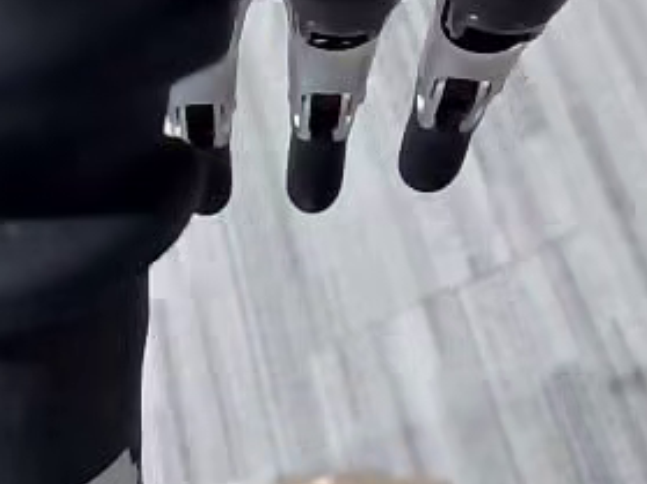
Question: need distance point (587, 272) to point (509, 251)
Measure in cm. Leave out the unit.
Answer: 7.0

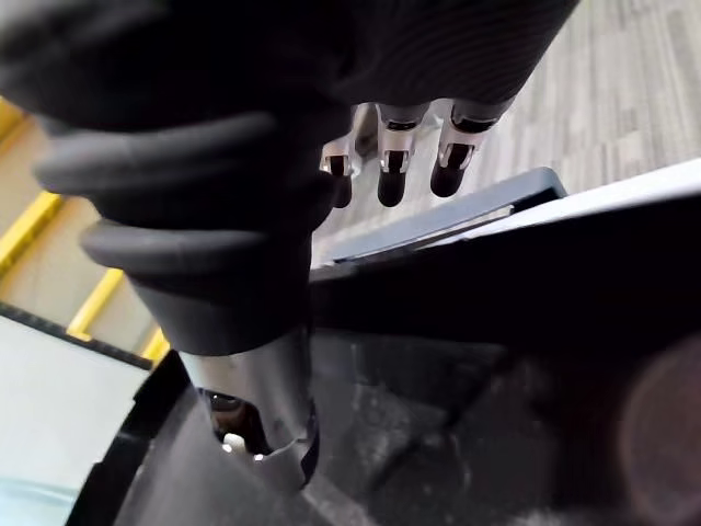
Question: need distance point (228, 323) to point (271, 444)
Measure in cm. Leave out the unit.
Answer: 3.7

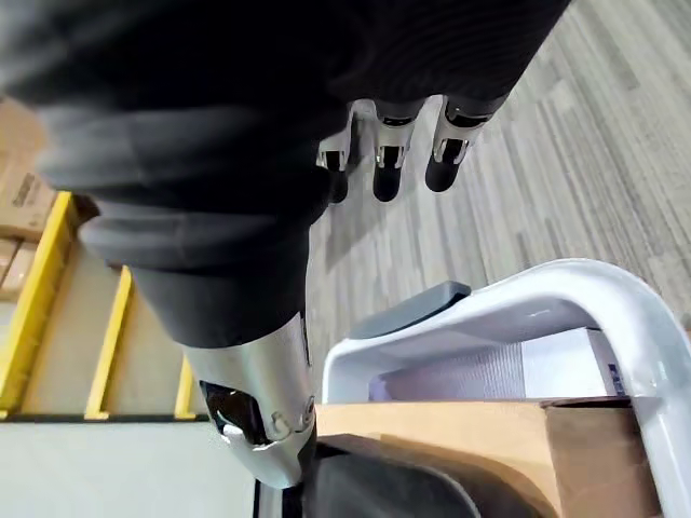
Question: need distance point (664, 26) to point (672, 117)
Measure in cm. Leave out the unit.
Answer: 18.2

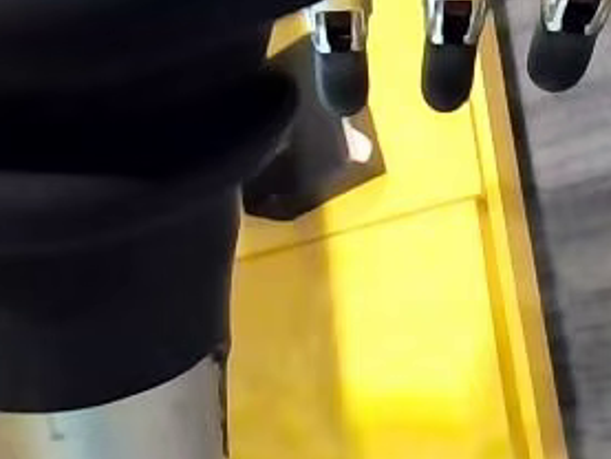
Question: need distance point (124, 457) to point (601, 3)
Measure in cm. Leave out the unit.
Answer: 13.1

